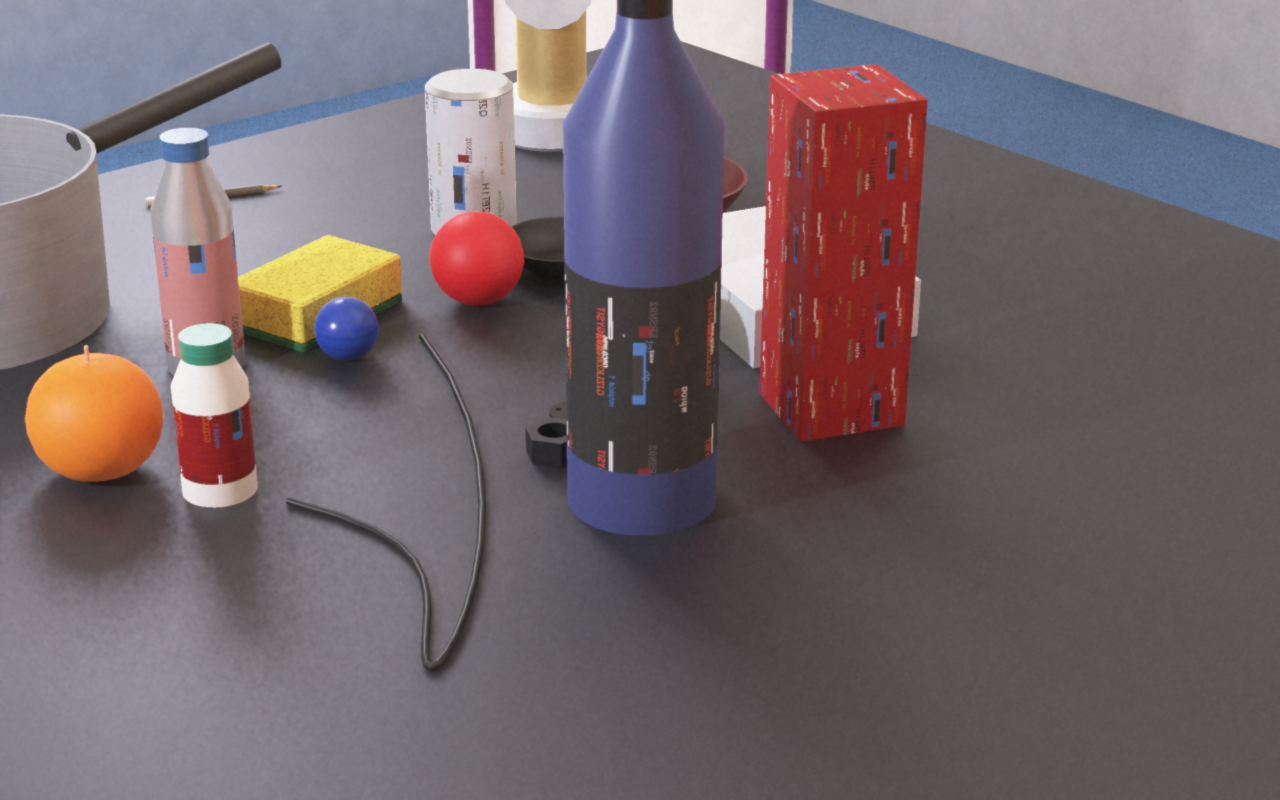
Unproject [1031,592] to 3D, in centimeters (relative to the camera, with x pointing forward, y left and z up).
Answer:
(113.4, -21.5, -10.6)

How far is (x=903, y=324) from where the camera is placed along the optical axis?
1277mm

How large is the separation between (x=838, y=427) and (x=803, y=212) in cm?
14.6

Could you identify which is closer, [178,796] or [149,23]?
[178,796]

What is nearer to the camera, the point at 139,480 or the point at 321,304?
the point at 139,480

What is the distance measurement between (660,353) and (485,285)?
33.2 cm

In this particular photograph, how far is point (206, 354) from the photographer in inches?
46.38

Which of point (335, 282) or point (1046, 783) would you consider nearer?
point (1046, 783)

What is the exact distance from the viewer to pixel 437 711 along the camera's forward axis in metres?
1.032

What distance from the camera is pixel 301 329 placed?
54.94 inches

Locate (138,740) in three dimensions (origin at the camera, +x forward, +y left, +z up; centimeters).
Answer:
(100.9, 24.5, -16.6)

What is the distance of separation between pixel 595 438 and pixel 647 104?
198 millimetres

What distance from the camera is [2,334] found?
1369mm

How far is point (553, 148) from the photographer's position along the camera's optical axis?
5.768 feet

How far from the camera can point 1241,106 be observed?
441.0 centimetres

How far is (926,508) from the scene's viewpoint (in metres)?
1.217

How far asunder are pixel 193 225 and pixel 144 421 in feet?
0.523
